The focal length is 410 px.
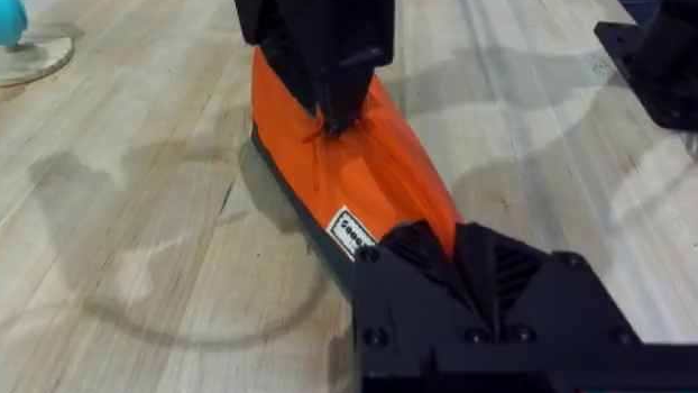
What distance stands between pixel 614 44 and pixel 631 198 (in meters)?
0.26

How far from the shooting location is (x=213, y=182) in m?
0.31

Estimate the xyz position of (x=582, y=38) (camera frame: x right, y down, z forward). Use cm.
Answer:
(28.8, -19.4, 50.7)

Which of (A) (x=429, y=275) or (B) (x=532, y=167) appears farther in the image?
(B) (x=532, y=167)

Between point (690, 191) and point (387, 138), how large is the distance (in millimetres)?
299

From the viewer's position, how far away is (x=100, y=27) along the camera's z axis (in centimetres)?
44.7

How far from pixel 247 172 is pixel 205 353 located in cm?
14.1

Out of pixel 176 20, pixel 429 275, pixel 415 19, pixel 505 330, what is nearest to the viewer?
pixel 505 330

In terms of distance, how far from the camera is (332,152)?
0.23m

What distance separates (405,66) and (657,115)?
0.25m

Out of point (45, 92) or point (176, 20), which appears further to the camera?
point (176, 20)

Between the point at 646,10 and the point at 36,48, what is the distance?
29.23 inches

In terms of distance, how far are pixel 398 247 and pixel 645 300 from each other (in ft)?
0.68

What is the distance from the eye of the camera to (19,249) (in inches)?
10.28

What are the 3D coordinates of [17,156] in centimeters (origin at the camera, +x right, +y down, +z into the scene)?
(-25.7, -3.1, 31.4)

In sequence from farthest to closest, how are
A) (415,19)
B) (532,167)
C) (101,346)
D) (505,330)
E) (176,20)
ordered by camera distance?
(415,19), (176,20), (532,167), (101,346), (505,330)

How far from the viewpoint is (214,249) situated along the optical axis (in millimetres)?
271

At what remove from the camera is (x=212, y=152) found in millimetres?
331

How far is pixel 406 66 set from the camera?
1.433 ft

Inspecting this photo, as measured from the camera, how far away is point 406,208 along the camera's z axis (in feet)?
0.65

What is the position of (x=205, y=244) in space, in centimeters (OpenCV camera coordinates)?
(-9.6, 3.2, 27.4)

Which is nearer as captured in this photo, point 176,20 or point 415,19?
point 176,20

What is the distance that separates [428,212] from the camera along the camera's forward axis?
0.19 metres
